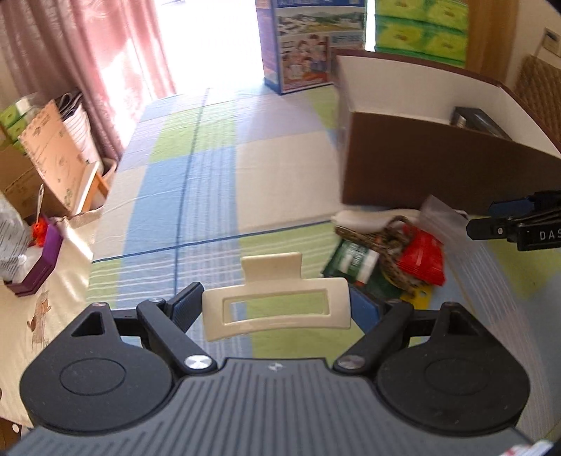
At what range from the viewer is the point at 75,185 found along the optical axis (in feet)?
2.974

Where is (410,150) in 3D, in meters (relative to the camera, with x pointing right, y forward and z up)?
(0.130, 0.221, 0.071)

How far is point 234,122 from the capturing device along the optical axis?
43.6 cm

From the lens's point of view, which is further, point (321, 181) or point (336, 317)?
point (321, 181)

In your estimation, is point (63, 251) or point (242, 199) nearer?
point (242, 199)

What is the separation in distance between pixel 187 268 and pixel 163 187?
146 mm

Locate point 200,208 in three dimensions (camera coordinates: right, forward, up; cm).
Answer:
(-9.4, 31.5, 1.9)

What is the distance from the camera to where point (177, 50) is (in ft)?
3.589

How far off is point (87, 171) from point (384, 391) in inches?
54.48

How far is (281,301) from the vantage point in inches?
9.29

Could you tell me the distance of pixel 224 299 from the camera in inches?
5.50

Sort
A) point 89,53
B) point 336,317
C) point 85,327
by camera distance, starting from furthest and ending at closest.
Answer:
point 89,53
point 336,317
point 85,327

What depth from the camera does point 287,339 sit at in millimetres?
212

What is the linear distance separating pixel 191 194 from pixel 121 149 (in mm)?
1383

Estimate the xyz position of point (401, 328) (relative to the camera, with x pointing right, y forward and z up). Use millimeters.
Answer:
(44, 77, -36)

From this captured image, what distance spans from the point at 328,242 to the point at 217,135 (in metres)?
0.271

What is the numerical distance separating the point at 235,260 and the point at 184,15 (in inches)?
55.06

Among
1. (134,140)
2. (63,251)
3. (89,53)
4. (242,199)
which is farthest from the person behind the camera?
(89,53)

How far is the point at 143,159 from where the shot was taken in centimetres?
39.7

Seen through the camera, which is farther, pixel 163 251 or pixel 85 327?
pixel 163 251

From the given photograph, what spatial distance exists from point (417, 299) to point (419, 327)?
0.499 feet

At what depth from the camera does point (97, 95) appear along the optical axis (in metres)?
1.060

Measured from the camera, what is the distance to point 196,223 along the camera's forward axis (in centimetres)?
30.1
